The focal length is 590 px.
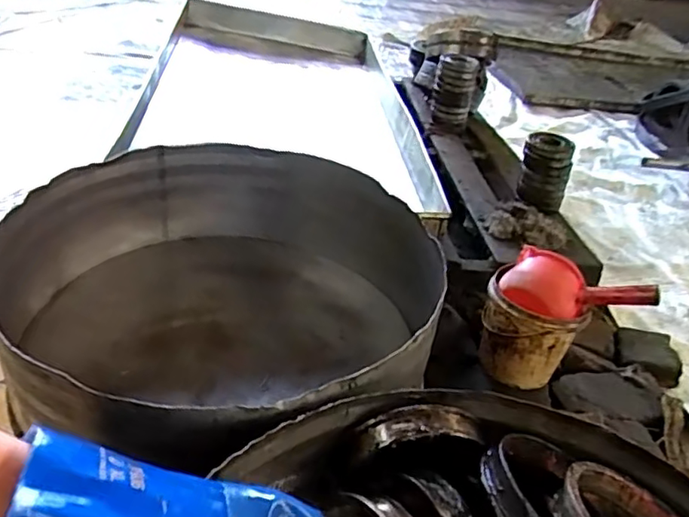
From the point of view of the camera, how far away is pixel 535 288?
1.02 m

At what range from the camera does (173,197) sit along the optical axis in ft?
3.38

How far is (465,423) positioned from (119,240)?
66.9 cm

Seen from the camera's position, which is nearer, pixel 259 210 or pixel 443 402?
pixel 443 402

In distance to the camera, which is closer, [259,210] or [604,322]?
[259,210]

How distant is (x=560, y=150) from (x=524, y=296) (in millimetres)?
535

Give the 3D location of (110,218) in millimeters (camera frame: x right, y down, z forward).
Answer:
(-379, -64, 961)

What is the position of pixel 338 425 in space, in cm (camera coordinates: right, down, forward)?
(-0.6, 16.6, 59.2)

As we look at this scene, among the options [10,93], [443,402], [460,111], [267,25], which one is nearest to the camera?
[443,402]

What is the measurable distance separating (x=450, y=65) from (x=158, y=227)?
108.6cm

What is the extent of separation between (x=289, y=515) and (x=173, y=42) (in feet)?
6.47

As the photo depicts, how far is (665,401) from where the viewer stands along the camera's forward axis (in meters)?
1.09

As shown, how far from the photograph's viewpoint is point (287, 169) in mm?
1053

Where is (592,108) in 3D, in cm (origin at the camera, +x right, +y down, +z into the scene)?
(99.0, -59.9, 236.7)

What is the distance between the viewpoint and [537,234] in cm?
133.6

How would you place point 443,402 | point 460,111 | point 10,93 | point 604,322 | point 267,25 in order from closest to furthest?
point 443,402 → point 604,322 → point 460,111 → point 10,93 → point 267,25

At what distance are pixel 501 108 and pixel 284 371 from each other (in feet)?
6.07

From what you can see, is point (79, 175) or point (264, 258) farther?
point (264, 258)

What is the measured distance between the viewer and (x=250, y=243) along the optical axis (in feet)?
3.60

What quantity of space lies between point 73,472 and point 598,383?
1015 mm

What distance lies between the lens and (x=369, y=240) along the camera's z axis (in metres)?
1.02

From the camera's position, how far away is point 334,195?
103.9 cm

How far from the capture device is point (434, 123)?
1855mm
